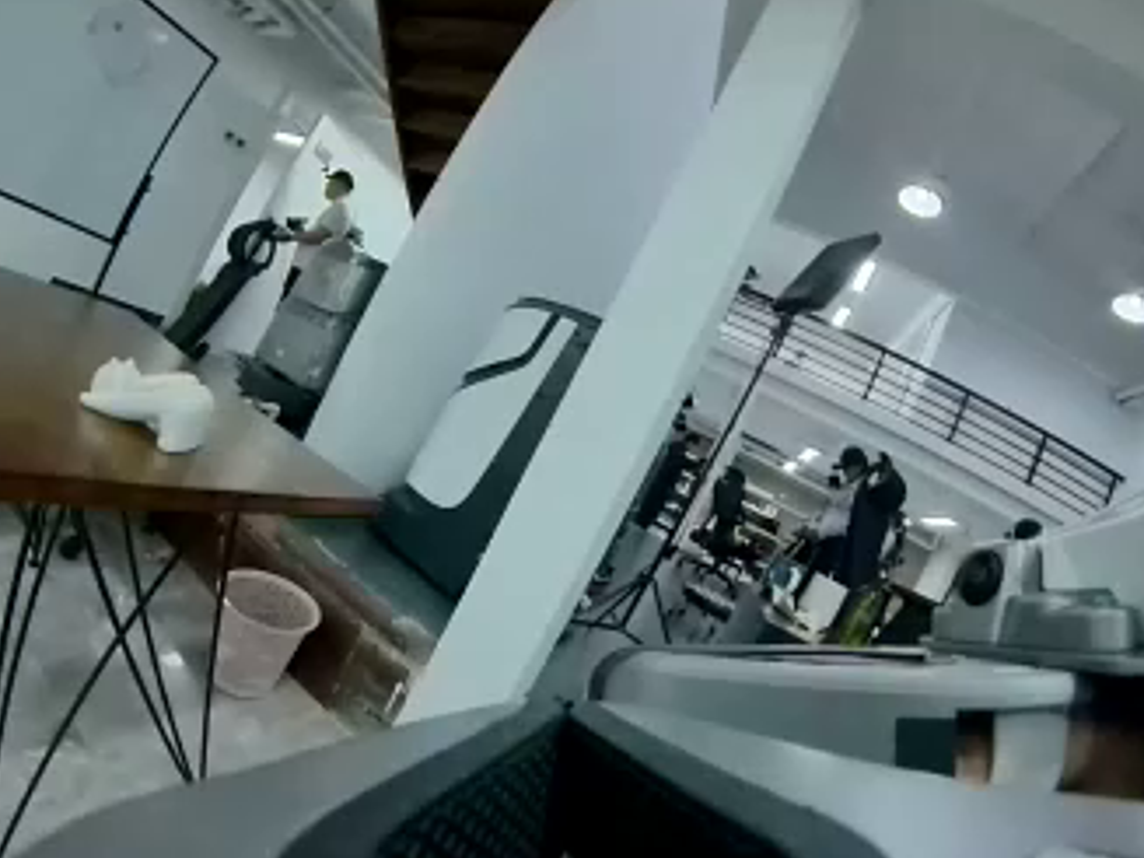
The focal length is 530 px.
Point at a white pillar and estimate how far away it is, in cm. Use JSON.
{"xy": [641, 365], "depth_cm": 115.2}
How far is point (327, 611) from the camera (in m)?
1.33
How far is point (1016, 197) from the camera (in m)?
3.22
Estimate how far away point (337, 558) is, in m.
1.52
